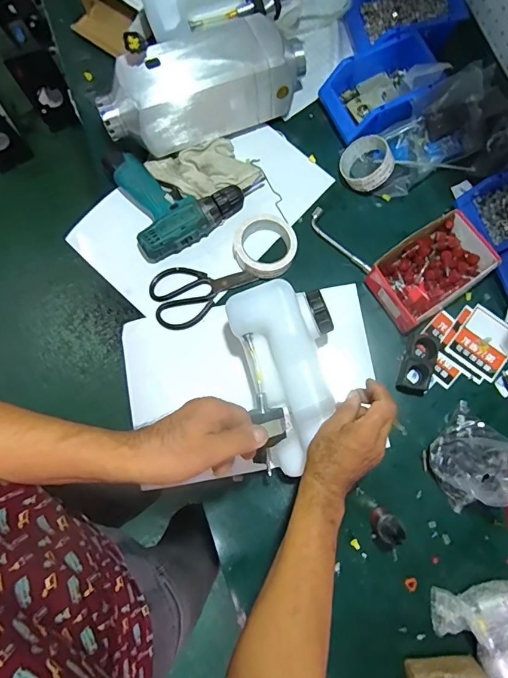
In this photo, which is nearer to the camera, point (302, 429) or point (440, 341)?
point (302, 429)

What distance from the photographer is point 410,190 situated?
0.73 meters

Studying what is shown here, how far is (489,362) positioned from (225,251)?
47.8 centimetres

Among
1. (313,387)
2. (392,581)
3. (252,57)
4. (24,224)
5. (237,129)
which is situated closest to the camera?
(313,387)

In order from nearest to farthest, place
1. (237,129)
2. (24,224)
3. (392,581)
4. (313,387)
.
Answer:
(313,387) → (392,581) → (237,129) → (24,224)

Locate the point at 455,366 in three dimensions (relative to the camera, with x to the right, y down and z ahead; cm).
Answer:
(32.3, 4.5, 65.6)

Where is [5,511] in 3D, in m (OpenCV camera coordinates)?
(-0.200, 0.140, 0.362)

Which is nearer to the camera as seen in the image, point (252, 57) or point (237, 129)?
point (252, 57)

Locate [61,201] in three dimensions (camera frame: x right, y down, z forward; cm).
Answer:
(-65.9, -47.1, 155.0)

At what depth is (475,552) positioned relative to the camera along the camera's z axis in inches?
23.73

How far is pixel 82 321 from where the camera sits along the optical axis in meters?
1.49

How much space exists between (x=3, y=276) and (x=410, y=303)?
1454mm

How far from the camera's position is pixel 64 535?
0.41 meters

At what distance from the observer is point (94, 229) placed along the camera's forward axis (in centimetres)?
74.8

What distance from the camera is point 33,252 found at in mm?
1590

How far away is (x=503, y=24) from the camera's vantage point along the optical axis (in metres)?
0.72

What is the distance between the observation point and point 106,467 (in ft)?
1.23

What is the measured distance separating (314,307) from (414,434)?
0.26 meters

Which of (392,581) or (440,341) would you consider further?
(440,341)

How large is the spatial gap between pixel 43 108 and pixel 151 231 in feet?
4.14

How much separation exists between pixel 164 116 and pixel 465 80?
0.49 metres

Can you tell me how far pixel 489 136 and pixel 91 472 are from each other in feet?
2.63

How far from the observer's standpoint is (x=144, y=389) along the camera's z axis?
69.5 centimetres
